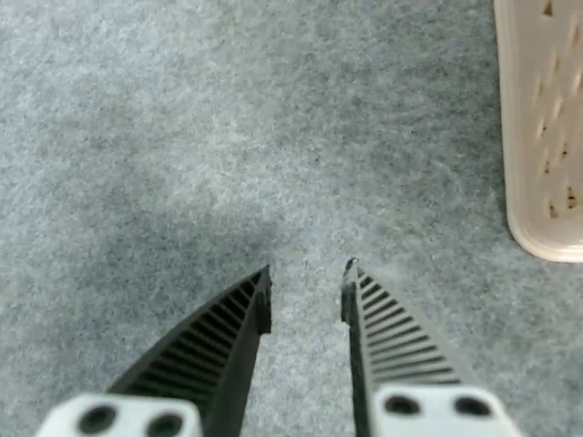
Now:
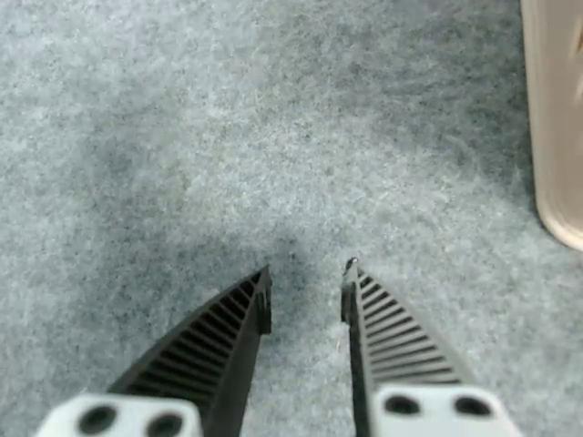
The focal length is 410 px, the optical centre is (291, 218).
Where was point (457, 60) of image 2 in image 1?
[444, 96]
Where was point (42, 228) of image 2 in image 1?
[88, 238]
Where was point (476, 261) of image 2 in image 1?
[458, 267]
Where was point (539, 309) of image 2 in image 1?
[508, 306]
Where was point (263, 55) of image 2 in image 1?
[277, 87]
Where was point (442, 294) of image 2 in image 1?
[429, 294]
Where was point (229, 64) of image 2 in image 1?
[248, 95]
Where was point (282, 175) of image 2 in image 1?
[296, 193]
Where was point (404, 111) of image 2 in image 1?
[399, 140]
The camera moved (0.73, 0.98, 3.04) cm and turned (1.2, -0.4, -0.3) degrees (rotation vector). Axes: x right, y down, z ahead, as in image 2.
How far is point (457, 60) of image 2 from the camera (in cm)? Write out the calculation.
Same point in image 1: (444, 96)
Lens distortion: small
With the camera's turn undone = (444, 96) rotated by (-1.2, 0.4, 0.3) degrees = (447, 106)
Disparity in y = 106 - 60 = 46 px
Pixels from centre = 106 - 218 = -112 px
Depth = (focal length * move down - pixels from centre * move ahead) / disparity = (410 * 0.98 - (-112) * 3.04) / 46 = (401.8 - (-340.48)) / 46 = 742.28 / 46 = 16.1 cm
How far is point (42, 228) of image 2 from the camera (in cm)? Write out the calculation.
Same point in image 1: (88, 238)
Lens distortion: small
With the camera's turn undone = (88, 238) rotated by (-1.2, 0.4, 0.3) degrees = (91, 245)
Disparity in x = 91 - 42 = 49 px
Pixels from centre = 91 - 291 = -200 px
Depth = (focal length * move right - pixels from centre * move ahead) / disparity = (410 * 0.73 - (-200) * 3.04) / 49 = (299.3 - (-608)) / 49 = 907.3 / 49 = 18.5 cm
